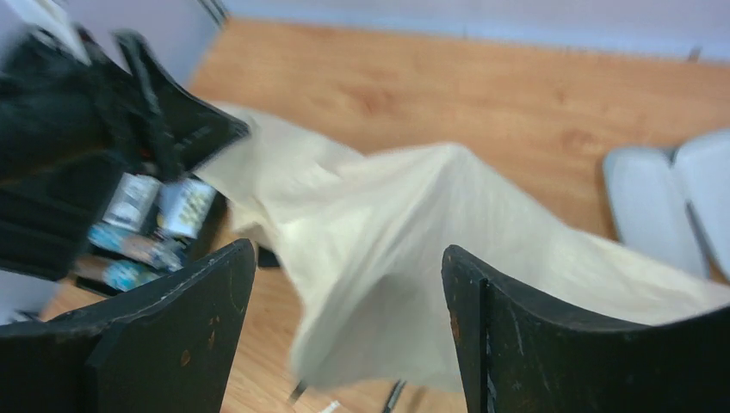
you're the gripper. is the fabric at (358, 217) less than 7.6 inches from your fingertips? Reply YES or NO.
YES.
